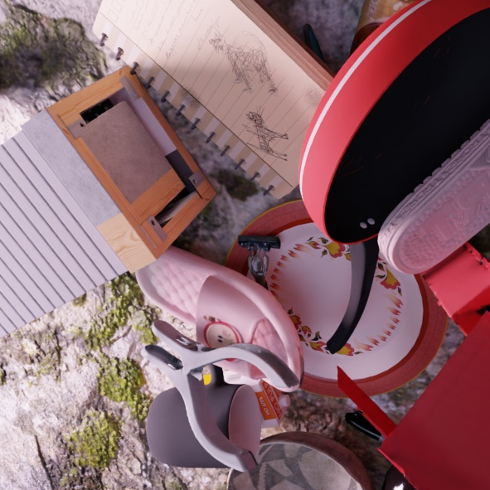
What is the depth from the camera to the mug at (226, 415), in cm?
78.6
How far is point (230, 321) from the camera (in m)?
0.72
